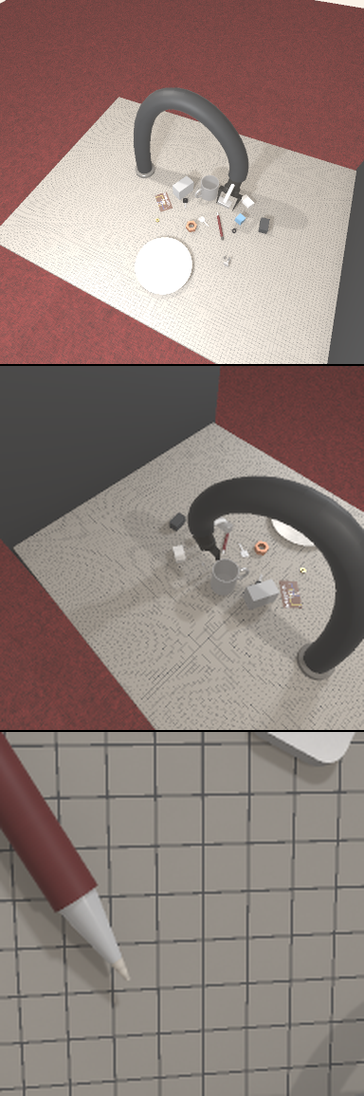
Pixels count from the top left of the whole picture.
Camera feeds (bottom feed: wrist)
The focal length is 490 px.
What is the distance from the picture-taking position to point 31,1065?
10.5 cm

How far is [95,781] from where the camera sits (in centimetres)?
11.0

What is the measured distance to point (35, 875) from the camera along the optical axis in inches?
3.85

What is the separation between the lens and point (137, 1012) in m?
0.113

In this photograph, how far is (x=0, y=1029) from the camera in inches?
4.05

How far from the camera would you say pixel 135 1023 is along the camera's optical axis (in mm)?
113

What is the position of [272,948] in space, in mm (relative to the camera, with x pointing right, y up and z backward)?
(20, -9, -124)

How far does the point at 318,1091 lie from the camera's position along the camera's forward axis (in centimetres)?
12.9

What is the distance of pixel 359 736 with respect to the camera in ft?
0.425

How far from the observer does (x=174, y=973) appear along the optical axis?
0.116 metres
